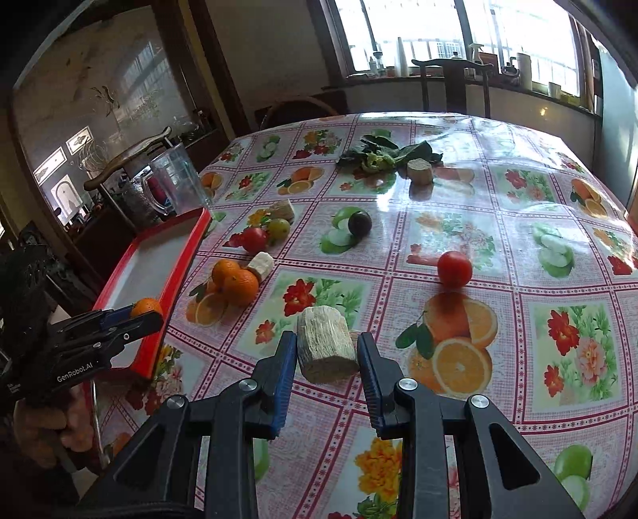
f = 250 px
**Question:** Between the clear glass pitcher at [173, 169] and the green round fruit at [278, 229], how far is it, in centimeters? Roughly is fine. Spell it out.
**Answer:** twenty-seven centimetres

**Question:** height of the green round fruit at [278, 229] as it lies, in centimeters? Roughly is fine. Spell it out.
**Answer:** two centimetres

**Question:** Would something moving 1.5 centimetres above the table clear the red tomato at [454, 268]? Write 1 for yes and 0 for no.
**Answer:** 0

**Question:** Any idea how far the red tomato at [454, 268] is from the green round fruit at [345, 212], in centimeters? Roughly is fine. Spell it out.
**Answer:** seventeen centimetres

